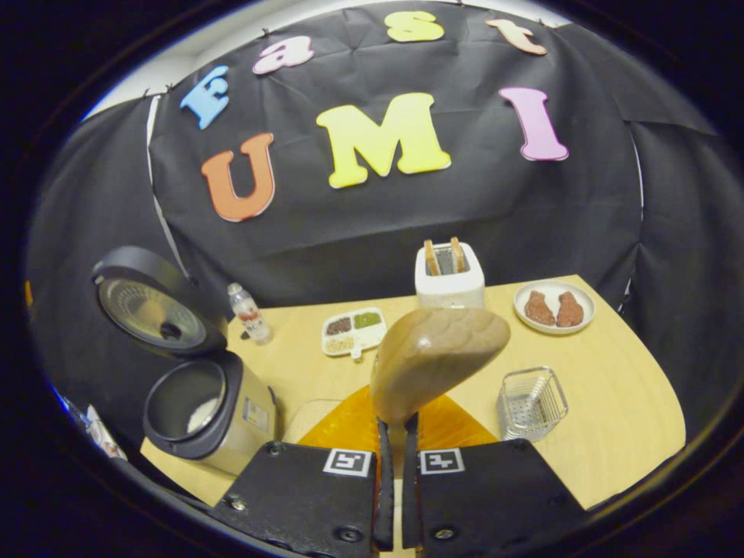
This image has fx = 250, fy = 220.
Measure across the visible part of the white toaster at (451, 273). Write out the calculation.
Physical size ≈ 12.8 cm
Edges: (415, 273), (483, 273)
Apparent size = 483 - 415 = 68 px
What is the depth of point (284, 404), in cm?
40.9
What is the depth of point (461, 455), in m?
0.060
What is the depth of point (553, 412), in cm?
23.0
